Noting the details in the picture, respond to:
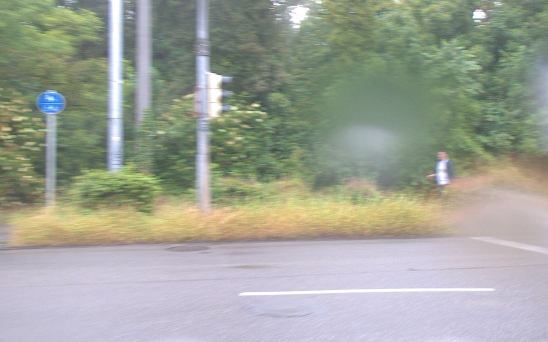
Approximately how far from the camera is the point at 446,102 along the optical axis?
2120cm

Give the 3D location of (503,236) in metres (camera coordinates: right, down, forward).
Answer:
(4.86, 1.32, 13.34)

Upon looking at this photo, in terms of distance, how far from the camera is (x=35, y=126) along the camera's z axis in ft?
60.5

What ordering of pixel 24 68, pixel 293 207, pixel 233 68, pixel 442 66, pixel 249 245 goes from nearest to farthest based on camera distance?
pixel 249 245 < pixel 293 207 < pixel 24 68 < pixel 442 66 < pixel 233 68

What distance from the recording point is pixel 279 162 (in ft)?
70.1

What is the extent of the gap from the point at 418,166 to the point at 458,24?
10.6 meters

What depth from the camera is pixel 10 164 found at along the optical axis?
17.2 metres

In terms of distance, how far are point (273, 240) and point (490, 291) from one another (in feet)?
18.9

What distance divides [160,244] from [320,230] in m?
3.16

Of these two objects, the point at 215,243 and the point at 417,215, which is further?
the point at 417,215

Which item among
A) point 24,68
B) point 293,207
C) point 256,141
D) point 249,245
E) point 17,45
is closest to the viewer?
point 249,245

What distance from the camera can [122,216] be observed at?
12450 millimetres

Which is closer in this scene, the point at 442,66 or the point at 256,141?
the point at 256,141

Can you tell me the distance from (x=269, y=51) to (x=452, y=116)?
22.5 ft

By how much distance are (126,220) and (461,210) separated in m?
7.85

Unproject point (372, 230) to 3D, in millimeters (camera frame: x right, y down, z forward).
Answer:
(2036, 1175, 13161)

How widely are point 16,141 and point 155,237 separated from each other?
786 centimetres

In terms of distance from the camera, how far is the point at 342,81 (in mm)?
20585

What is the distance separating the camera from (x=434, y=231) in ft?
44.4

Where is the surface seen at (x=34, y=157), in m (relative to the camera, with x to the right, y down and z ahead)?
(-6.67, -0.36, 18.40)

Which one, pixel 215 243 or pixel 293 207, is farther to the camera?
pixel 293 207

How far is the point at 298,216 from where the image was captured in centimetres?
1303

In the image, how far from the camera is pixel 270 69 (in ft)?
75.2
